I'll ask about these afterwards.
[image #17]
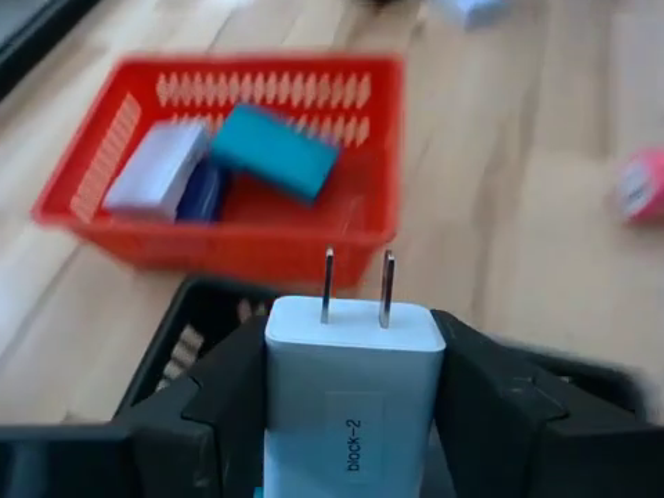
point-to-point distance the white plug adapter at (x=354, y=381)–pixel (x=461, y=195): 18 cm.
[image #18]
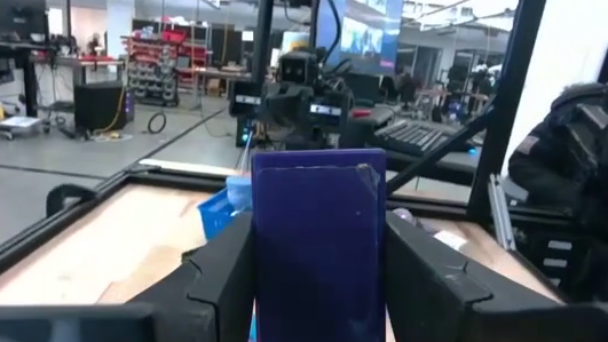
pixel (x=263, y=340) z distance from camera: 9 cm.
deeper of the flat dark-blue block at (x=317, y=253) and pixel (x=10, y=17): Pixel (x=10, y=17).
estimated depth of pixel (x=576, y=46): 355 cm.
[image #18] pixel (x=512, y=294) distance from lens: 6 cm.
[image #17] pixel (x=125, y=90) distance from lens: 23 cm.
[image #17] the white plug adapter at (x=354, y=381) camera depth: 8 cm.
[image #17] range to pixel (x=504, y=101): 28 cm.
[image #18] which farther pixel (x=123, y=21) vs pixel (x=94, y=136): Pixel (x=123, y=21).
